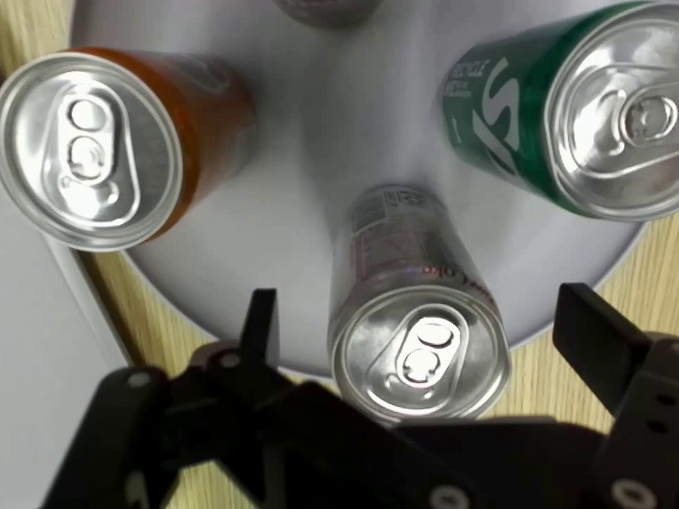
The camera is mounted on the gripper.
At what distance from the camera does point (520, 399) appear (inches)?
About 11.4 in
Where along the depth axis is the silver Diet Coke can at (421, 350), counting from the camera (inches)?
About 6.2 in
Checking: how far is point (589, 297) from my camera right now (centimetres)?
About 14.7 cm
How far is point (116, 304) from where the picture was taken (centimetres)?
About 27.0 cm
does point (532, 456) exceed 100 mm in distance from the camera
No
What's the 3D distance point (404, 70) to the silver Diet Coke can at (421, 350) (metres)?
About 0.131 m
